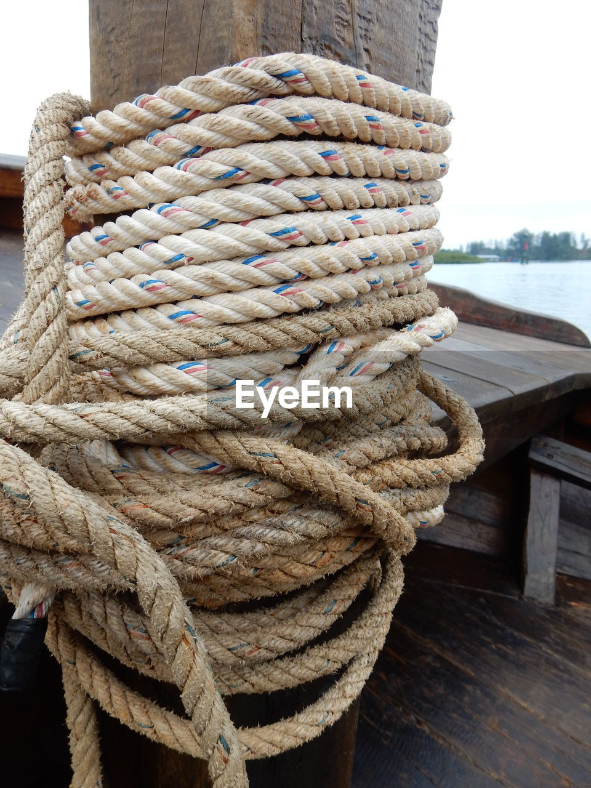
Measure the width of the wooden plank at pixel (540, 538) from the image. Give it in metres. 0.09 m.
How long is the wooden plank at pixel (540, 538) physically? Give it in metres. 0.38 m.
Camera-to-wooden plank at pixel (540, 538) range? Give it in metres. 2.24 m.
